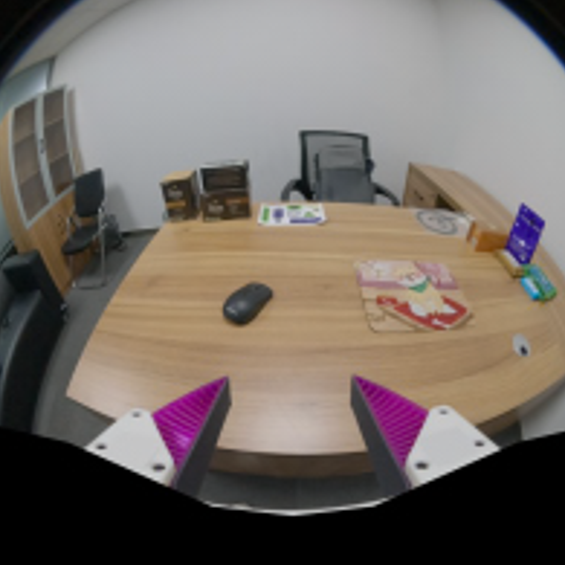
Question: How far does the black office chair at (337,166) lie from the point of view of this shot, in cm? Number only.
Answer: 126

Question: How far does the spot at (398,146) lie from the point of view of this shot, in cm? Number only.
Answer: 158

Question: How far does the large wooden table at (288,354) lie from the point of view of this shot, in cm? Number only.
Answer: 40

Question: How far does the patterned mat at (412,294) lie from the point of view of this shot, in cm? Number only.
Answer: 49

